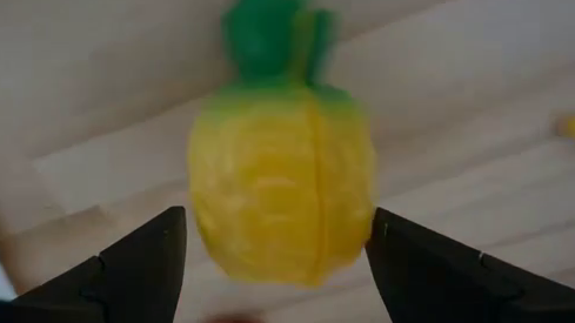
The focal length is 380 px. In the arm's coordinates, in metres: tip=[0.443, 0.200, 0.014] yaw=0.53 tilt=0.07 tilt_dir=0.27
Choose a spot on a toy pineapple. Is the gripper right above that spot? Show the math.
Toy pineapple: at (281, 154)
Where the gripper would land: (276, 228)
Gap right in the picture ≈ -0.003 m
Gap up in the picture ≈ 0.028 m
Picture right, in the arm's axes = (cos(yaw), sin(yaw)) = (cos(0.53), sin(0.53)) = (0.863, 0.506)
Picture up, in the arm's axes = (-sin(yaw), cos(yaw)) = (-0.506, 0.863)
Move = gap right × picture right + gap up × picture up = -0.003 × (0.863, 0.506) + 0.028 × (-0.506, 0.863) = (-0.017, 0.023) m
Goal = tip + move = (0.443, 0.200) + (-0.017, 0.023) = (0.426, 0.223) m
Length of the move = √((-0.017)² + 0.023²) = 0.029 m
Lined up (within 0.02 m)? 0.029 ≥ 0.02, so no
